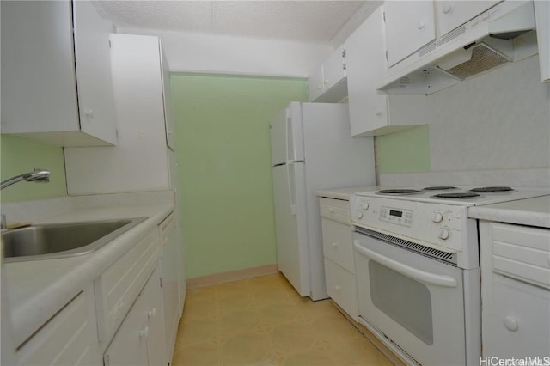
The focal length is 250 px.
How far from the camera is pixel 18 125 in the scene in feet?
3.92

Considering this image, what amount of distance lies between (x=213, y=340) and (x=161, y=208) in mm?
983

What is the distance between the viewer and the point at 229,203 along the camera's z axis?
106 inches

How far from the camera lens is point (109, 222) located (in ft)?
3.81

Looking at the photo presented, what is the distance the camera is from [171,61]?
8.02 feet

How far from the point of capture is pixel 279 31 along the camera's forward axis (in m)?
2.53

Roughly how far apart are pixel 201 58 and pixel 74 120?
161cm

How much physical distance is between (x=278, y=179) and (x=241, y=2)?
1.58m

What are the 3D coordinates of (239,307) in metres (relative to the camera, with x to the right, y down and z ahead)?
(-0.31, 1.07, 2.12)

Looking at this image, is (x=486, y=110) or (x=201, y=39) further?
(x=201, y=39)

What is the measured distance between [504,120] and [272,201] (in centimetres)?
203

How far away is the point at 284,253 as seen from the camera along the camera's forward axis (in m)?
2.48

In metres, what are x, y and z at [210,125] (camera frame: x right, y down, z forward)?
(-0.69, -0.62, 2.62)

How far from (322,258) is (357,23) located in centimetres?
225

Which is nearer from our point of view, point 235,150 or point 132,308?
point 132,308

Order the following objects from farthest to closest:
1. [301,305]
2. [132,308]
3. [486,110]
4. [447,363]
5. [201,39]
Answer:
[201,39] → [301,305] → [486,110] → [447,363] → [132,308]

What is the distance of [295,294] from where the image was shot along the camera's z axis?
2271 millimetres

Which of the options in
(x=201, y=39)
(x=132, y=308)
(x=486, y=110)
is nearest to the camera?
(x=132, y=308)

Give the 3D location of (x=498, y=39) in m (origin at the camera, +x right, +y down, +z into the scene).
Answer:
(1.02, -0.66, 1.12)

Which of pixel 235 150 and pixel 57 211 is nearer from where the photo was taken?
pixel 57 211

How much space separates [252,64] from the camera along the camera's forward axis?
2.65 meters

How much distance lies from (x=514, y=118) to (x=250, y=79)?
7.42 ft

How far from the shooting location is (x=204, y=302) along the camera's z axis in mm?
2217
